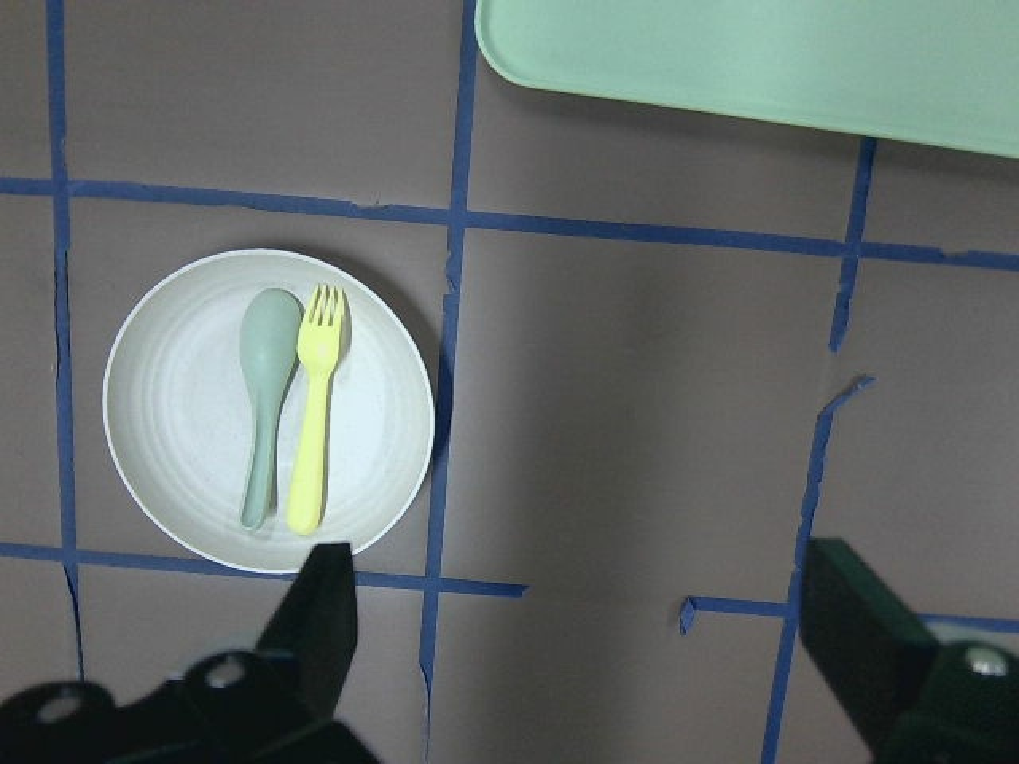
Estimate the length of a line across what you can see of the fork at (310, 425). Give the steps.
True size ≈ 15.6 cm
Edge pixels: (298, 532), (326, 285)
Size in the image = √((326 - 298)² + (532 - 285)²) = 249 px
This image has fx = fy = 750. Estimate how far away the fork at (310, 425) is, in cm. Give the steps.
Distance = focal length · true size / size in the image = 750 · 15.6 / 249 = 47.0 cm
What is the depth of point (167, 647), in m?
0.503
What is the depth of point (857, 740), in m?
0.514
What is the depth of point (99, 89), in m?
0.433
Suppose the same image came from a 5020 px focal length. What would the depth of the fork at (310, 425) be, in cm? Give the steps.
Distance = focal length · true size / size in the image = 5020 · 15.6 / 249 = 314.5 cm
